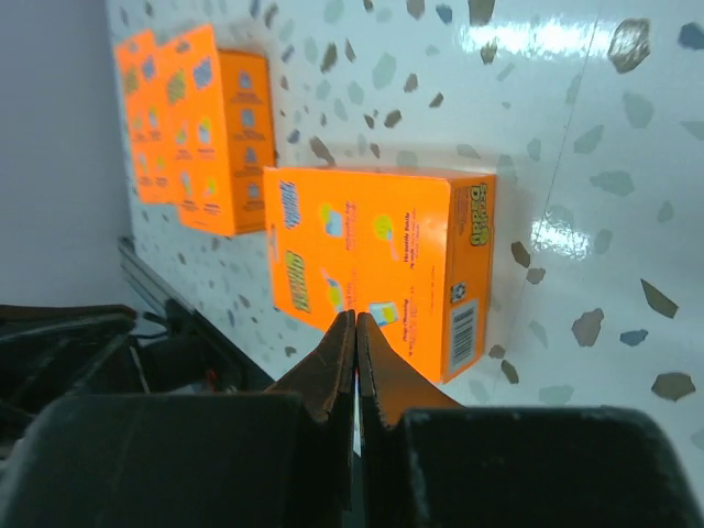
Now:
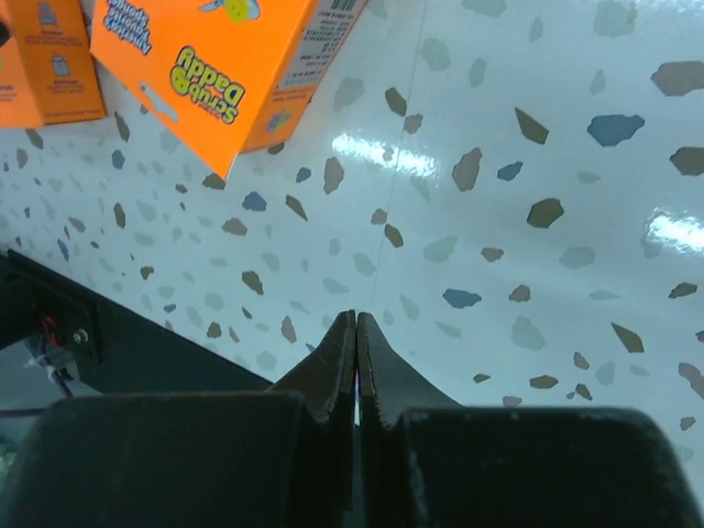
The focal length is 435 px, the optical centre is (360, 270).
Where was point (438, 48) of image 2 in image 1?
[562, 213]
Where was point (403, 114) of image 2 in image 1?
[525, 264]
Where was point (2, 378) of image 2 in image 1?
hidden
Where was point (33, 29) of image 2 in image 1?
[240, 166]
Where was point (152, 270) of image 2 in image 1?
[294, 350]
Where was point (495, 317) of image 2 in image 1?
hidden
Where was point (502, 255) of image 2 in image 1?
hidden
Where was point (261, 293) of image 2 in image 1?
hidden
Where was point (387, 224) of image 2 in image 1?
[504, 358]
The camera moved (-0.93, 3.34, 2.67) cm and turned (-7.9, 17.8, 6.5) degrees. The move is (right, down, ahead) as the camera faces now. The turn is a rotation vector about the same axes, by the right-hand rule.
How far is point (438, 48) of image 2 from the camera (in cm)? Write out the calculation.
Match in image 1: (562, 213)
Lens distortion: small
Corrected for the turn = (562, 213) rotated by (7.9, -17.8, -6.5) degrees = (407, 144)
Disparity in y = 144 - 48 = 96 px
Pixels from centre = 144 - 270 = -126 px
Depth = (focal length · move down - pixels from centre · move ahead) / disparity = (435 · 3.34 - (-126) · 2.67) / 96 = (1452.9 - (-336.42)) / 96 = 1789.32 / 96 = 18.6 cm
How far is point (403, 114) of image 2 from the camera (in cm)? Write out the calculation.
Match in image 1: (525, 264)
Lens distortion: small
Corrected for the turn = (525, 264) rotated by (7.9, -17.8, -6.5) degrees = (379, 195)
Disparity in y = 195 - 114 = 81 px
Pixels from centre = 195 - 270 = -75 px
Depth = (focal length · move down - pixels from centre · move ahead) / disparity = (435 · 3.34 - (-75) · 2.67) / 81 = (1452.9 - (-200.25)) / 81 = 1653.15 / 81 = 20.4 cm
